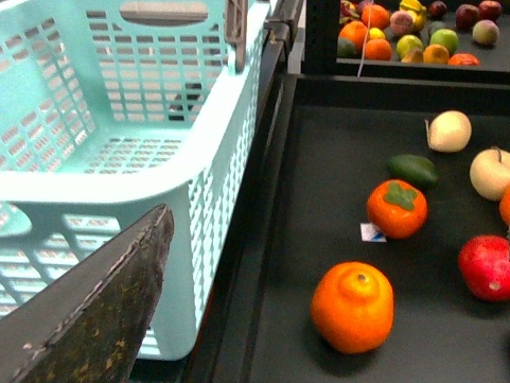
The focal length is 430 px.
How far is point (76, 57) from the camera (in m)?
0.49
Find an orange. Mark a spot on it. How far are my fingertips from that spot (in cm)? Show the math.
Where the fingertips would meet: at (340, 222), depth ~ 10.2 cm
Orange: at (351, 306), depth ~ 45.7 cm
Forward = object depth - fingertip depth = 45.7 - 10.2 = 35.5 cm
Right of the fingertips ~ 4.4 cm
Down from the fingertips ~ 16.5 cm
Straight-line distance = sqrt(forward**2 + right**2 + down**2) = sqrt(35.5**2 + 4.4**2 + 16.5**2) = 39.4 cm
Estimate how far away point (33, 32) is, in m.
0.44
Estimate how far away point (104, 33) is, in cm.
48.0
